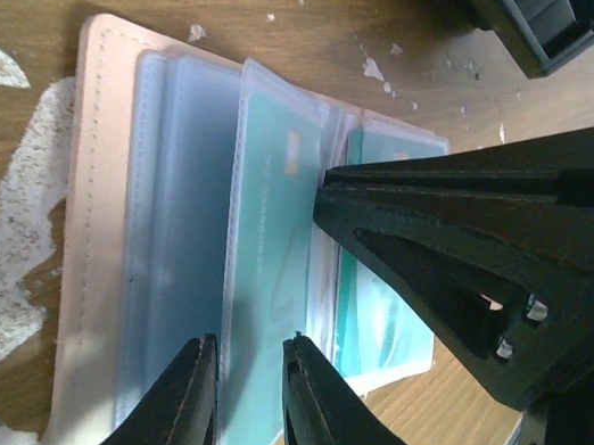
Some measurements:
How big is the sideways gap from the hand to the teal credit card at (277, 155), and which way? Give it in cm. Leave out the unit. Use signs: + is right.
=> 0.7
Is the gripper going to be short of the teal credit card at (277, 155) even after moving 2cm in the direction it points? (yes/no)
=> Yes.
